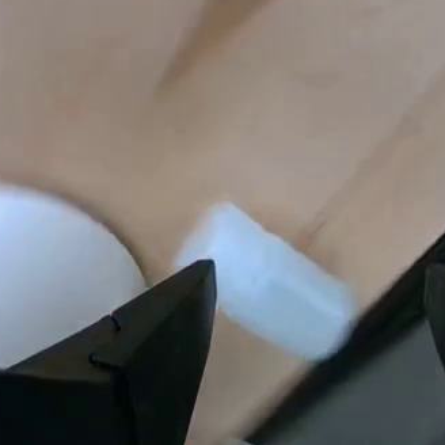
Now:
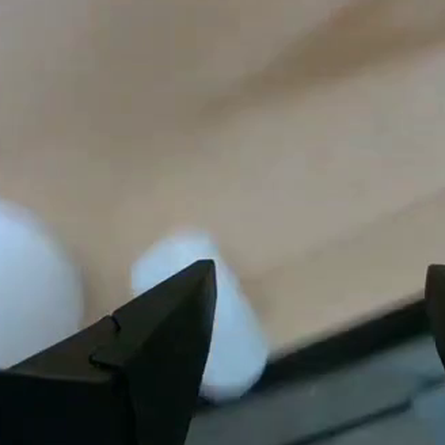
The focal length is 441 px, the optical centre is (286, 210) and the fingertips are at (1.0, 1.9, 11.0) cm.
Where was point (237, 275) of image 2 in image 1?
[284, 238]
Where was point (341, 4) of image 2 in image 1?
out of view
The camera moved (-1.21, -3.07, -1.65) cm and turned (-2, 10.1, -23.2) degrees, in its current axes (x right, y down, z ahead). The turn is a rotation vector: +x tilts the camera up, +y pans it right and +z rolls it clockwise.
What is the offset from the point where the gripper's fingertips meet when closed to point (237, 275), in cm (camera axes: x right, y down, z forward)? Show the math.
Same point in image 1: (284, 238)
Lens distortion: small
With the camera's turn undone = (284, 238) rotated by (2, -10.1, 23.2) degrees = (200, 204)
Shift in y = 204 - 275 = -71 px
Pixels from centre = 204 - 210 = -6 px
Depth = (focal length * move down - pixels from centre * move ahead) / shift = (441 * (-3.07) - (-6) * (-1.65)) / (-71) = (-1353.87 - 9.9) / (-71) = -1363.77 / (-71) = 19.2 cm
Right of the camera = (x - centre x) * depth / focal length = (237 - 286) * 19.2 / 441 = -2.1 cm
Down from the camera = (y - centre y) * depth / focal length = (275 - 210) * 19.2 / 441 = 2.8 cm
From the fingertips = (right, down, depth) - fingertips = (-2.1, 2.8, 19.2) - (1.0, 1.9, 11.0) = (-3.1, 0.9, 8.2) cm
Between the fingers? no
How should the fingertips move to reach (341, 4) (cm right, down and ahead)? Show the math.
Same point in image 1: out of view, so can't triangulate
Depth by eye ~ 13.6 cm
Right of the camera = (x - centre x) * depth / focal length = (341 - 286) * 13.6 / 441 = 1.7 cm
Down from the camera = (y - centre y) * depth / focal length = (4 - 210) * 13.6 / 441 = -6.4 cm
From the fingertips = (right, down, depth) - fingertips = (1.7, -6.4, 13.6) - (1.0, 1.9, 11.0) = (0.7, -8.3, 2.6) cm
Between the fingers? no
